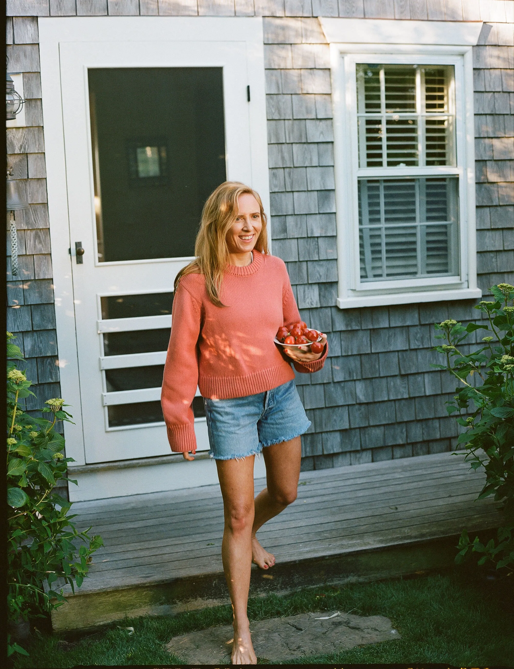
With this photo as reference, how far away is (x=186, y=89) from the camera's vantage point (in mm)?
3799

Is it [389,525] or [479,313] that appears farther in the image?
[479,313]

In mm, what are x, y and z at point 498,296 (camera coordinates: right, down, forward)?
(999, -156, 2781)

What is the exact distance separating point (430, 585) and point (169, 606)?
1134mm

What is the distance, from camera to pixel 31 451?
239 centimetres

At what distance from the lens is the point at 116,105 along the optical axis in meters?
3.72

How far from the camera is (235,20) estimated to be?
3787 mm

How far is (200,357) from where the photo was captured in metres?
2.46

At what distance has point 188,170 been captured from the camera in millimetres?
3848

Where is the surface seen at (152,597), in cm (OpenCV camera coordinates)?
(-43, 109, 277)

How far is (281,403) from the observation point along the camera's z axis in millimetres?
2496

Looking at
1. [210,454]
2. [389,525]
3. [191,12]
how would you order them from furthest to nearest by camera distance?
[191,12]
[389,525]
[210,454]

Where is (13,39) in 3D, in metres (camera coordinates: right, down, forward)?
(-1.29, -1.57, 3.56)

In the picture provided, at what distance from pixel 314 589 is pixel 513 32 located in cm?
352

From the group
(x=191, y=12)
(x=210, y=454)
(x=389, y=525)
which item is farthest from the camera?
(x=191, y=12)

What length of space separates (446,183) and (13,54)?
2643 millimetres

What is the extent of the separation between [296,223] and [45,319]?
5.05 feet

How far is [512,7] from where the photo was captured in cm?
418

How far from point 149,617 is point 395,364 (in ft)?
7.22

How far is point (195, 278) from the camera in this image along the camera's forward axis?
2.38 meters

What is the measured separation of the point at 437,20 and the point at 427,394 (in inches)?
90.3

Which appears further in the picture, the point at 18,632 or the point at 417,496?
the point at 417,496

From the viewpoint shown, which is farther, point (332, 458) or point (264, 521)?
point (332, 458)
